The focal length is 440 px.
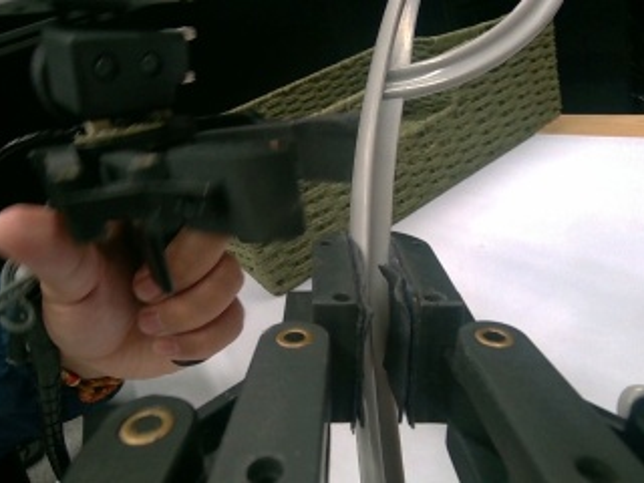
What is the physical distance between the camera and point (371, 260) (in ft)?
0.287

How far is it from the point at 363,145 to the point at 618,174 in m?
0.343

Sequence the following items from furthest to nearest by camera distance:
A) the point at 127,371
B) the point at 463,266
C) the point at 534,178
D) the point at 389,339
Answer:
the point at 534,178, the point at 463,266, the point at 127,371, the point at 389,339

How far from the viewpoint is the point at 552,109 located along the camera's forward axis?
1.511ft

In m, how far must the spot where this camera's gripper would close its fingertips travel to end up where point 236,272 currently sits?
0.110

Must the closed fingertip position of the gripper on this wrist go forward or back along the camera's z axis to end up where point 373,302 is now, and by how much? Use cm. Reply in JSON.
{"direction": "back", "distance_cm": 2.5}

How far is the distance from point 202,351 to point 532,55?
41.8cm

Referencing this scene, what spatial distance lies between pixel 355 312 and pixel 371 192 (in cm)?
2.7

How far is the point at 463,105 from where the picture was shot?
1.324 ft

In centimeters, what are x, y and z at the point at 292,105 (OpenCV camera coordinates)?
(-3.9, -18.3, 59.1)

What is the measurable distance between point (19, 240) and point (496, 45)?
0.163 meters

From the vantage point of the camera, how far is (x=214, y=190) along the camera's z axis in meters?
0.148

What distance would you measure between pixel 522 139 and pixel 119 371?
0.422 metres

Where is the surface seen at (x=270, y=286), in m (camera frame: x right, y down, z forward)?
(-0.042, 0.037, 0.360)

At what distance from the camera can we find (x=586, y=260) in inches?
10.66

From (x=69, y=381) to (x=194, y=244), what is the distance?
0.425 ft

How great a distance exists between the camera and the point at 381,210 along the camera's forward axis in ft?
0.289

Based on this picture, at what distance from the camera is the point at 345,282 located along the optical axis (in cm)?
7.8

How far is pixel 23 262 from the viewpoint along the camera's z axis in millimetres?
161

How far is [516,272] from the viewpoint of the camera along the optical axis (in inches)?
11.17

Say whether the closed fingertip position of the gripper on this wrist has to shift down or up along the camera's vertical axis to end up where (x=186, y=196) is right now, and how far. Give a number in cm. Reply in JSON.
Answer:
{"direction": "up", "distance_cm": 2.2}

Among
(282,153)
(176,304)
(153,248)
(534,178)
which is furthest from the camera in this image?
(534,178)

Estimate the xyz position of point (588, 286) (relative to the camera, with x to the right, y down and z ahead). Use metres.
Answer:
(0.155, 0.026, 0.250)

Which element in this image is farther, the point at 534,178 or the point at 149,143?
the point at 534,178

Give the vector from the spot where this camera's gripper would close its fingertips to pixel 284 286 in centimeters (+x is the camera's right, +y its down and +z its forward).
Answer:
(-4.1, 3.1, 25.0)

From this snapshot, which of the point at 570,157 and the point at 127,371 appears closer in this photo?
the point at 127,371
